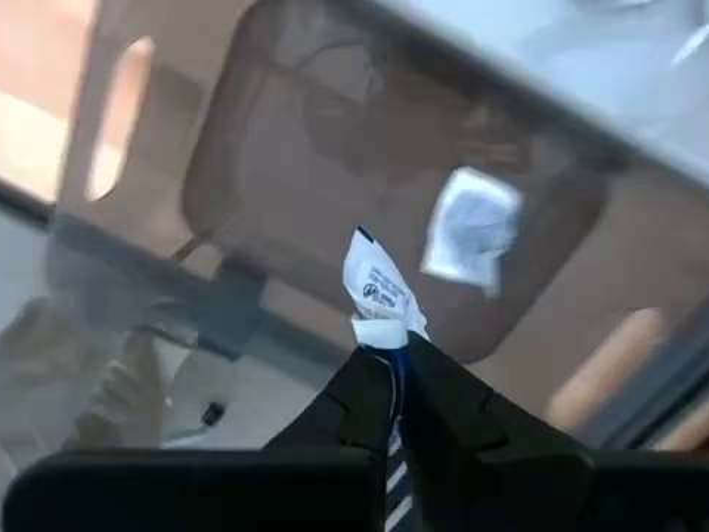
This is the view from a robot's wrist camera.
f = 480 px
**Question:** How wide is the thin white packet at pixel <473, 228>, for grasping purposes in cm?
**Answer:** ~3.9 centimetres.

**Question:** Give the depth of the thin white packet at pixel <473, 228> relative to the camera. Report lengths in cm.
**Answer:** ~21.3 centimetres.

